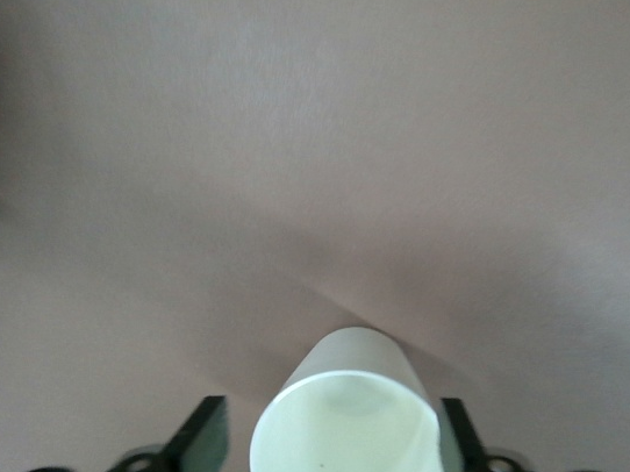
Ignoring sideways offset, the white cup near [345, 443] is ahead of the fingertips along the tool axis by 5.7 centimetres.
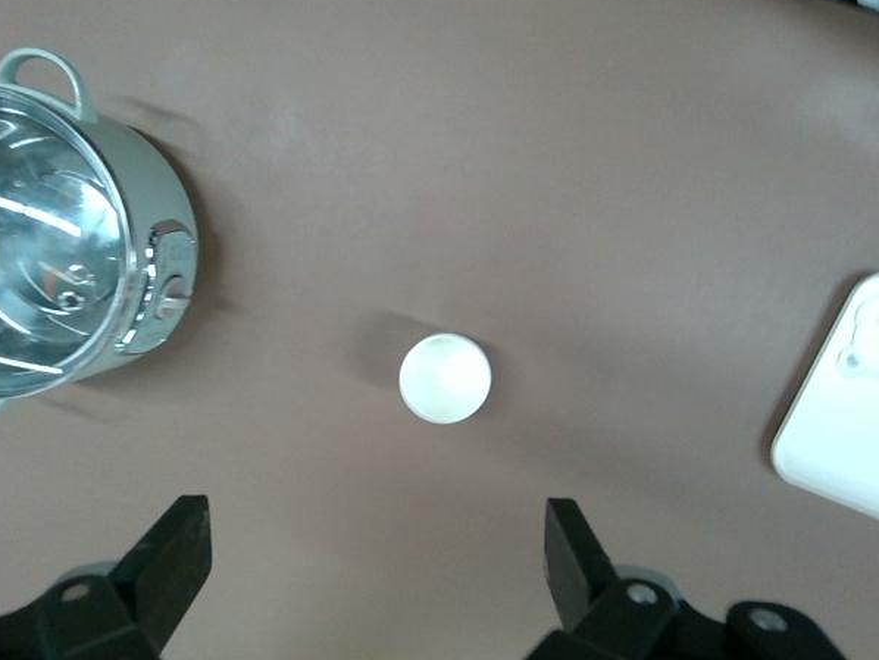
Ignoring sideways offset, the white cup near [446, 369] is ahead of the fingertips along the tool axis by 33.1 centimetres.
